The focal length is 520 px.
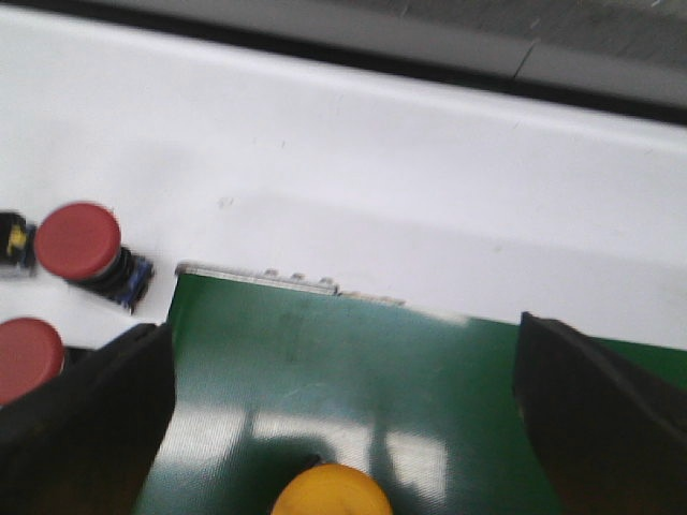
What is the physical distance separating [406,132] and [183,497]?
26.1 cm

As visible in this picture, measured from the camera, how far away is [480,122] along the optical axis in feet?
1.241

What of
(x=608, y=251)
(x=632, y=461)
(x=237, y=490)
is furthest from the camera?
(x=608, y=251)

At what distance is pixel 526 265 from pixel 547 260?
0.015 metres

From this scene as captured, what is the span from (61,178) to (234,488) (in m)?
0.228

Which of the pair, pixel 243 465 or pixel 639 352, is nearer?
pixel 243 465

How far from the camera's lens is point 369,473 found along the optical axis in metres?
0.227

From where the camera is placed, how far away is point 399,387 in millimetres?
241

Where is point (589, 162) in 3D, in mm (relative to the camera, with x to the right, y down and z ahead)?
(172, -50, 372)

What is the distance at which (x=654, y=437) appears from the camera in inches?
2.77

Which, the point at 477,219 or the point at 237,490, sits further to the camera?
the point at 477,219

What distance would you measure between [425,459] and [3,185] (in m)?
0.299

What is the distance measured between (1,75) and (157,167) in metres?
0.133

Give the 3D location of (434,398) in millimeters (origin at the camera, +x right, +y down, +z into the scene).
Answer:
(41, 75, 240)

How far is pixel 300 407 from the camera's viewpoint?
235 mm

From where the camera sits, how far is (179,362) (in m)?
0.238

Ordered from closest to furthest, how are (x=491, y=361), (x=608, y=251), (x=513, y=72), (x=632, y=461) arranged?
1. (x=632, y=461)
2. (x=491, y=361)
3. (x=608, y=251)
4. (x=513, y=72)

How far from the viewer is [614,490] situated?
3.06 inches

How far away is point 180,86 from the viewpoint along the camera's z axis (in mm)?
373

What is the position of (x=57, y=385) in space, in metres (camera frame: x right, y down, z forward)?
(-0.042, 0.022, 0.077)

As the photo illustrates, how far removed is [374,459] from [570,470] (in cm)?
15.3

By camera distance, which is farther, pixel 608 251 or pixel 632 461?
pixel 608 251

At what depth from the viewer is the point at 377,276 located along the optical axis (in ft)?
1.075
